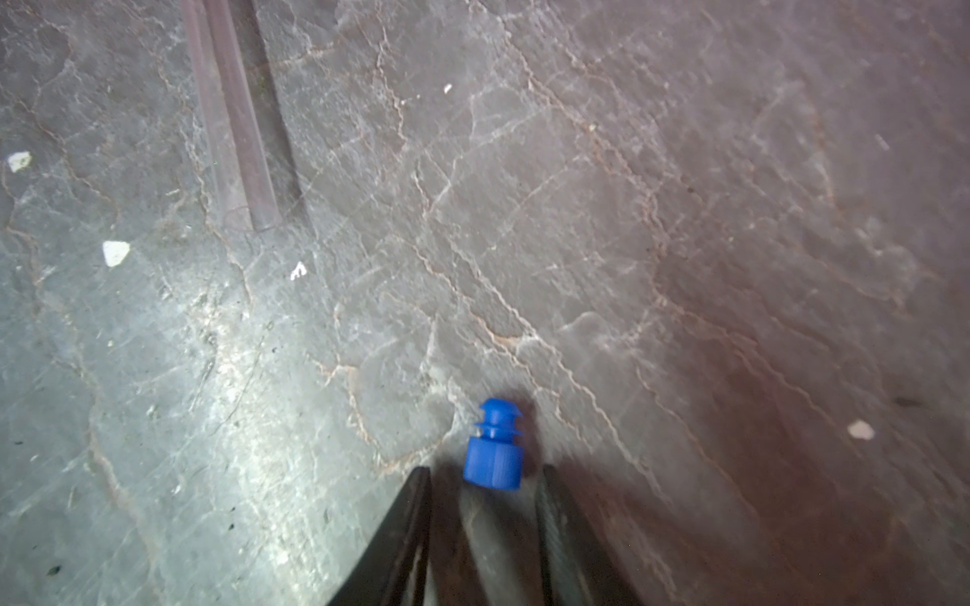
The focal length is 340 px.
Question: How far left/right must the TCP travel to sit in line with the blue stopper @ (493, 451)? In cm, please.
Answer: right 0.3cm

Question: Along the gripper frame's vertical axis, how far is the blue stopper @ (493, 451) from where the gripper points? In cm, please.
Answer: up 1.5cm

